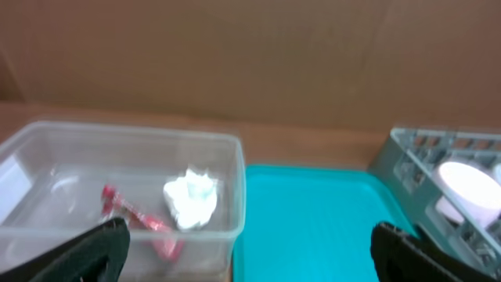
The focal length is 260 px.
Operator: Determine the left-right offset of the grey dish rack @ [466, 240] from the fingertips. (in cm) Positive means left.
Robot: -29.9
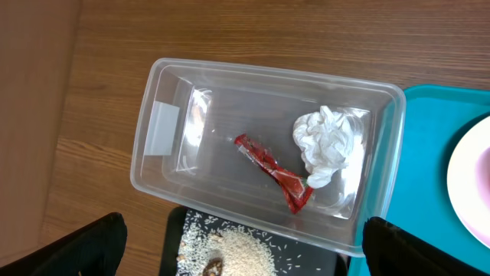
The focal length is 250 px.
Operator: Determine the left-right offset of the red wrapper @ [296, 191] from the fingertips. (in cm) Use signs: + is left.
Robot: -7.2
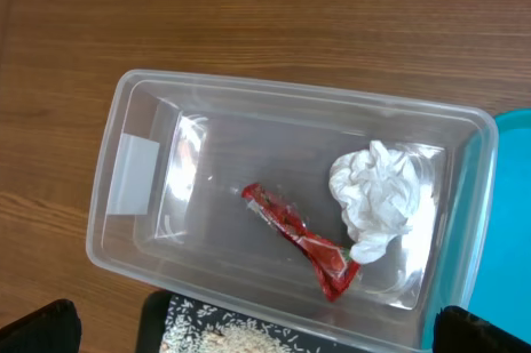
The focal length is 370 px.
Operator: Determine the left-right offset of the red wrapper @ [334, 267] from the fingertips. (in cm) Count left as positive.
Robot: -7.2
